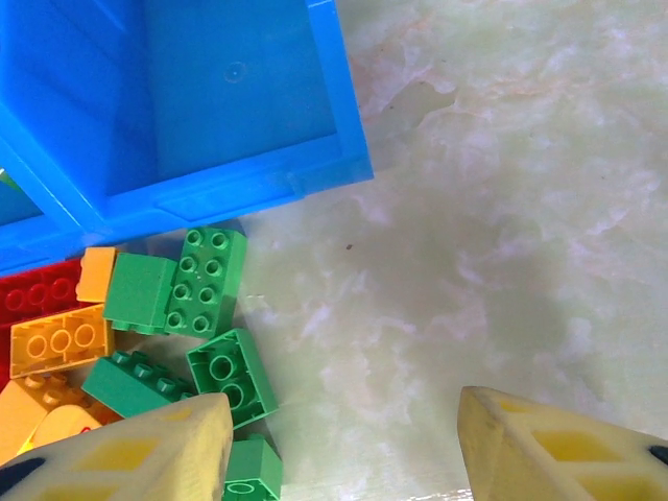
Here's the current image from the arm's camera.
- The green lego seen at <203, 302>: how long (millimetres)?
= 62
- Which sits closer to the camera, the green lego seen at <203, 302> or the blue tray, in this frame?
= green lego
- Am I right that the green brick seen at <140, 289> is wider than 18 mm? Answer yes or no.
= yes
